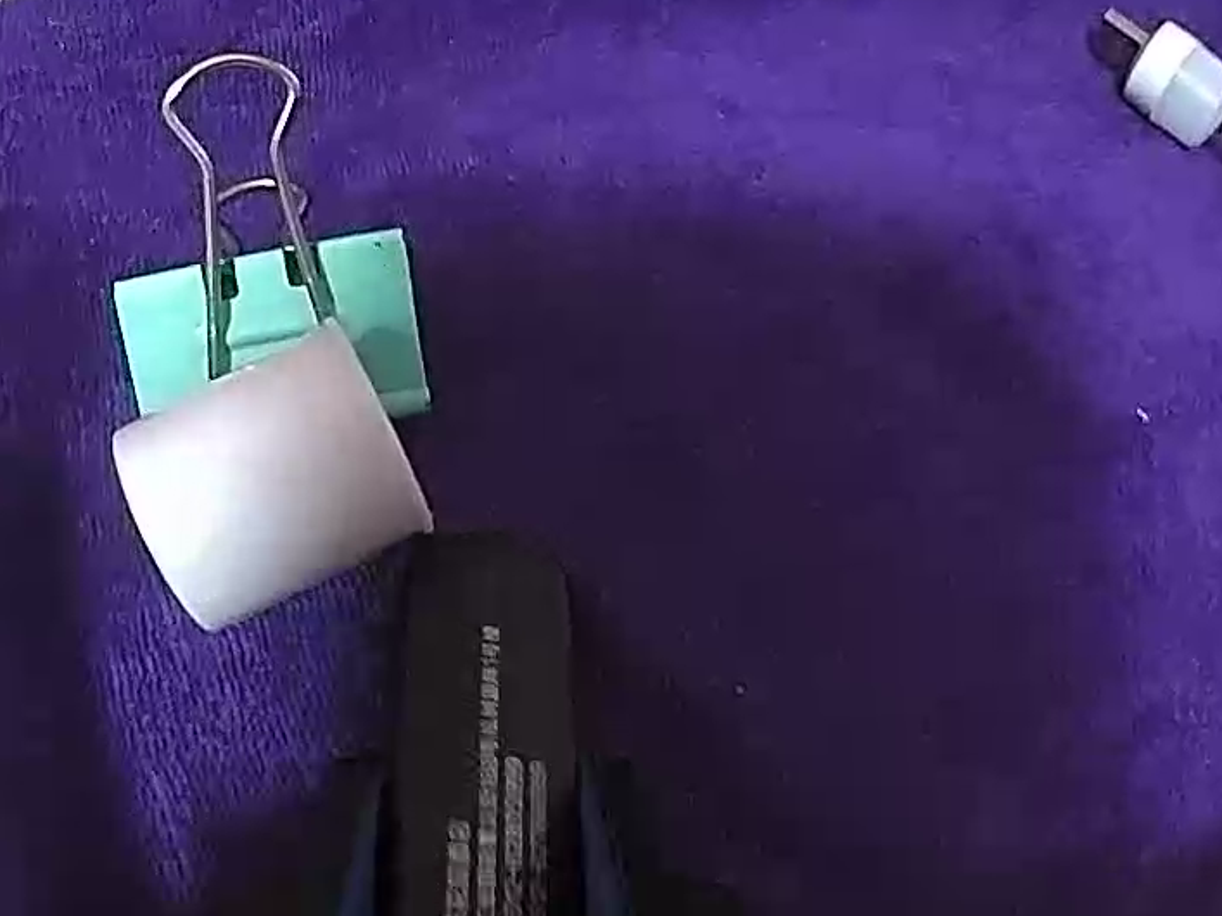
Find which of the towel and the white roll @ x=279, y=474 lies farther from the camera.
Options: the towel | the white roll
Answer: the towel
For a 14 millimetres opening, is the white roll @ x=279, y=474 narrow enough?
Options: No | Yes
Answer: No
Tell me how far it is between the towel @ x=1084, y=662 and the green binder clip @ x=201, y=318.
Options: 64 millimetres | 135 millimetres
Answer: 135 millimetres
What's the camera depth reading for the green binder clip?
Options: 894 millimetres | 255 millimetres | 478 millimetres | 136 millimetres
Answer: 136 millimetres
